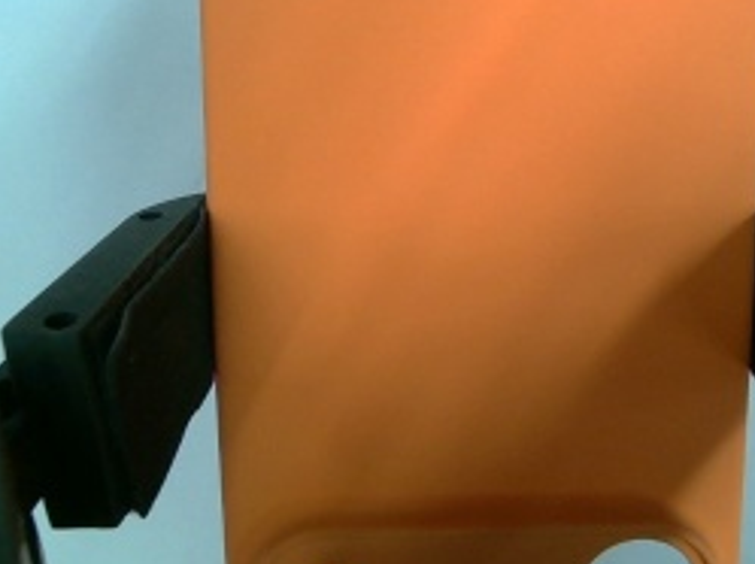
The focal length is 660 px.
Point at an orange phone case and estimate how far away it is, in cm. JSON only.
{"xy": [486, 28], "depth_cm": 8.0}
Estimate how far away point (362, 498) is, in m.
0.086
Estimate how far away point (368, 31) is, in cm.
7.9
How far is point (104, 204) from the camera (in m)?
0.170
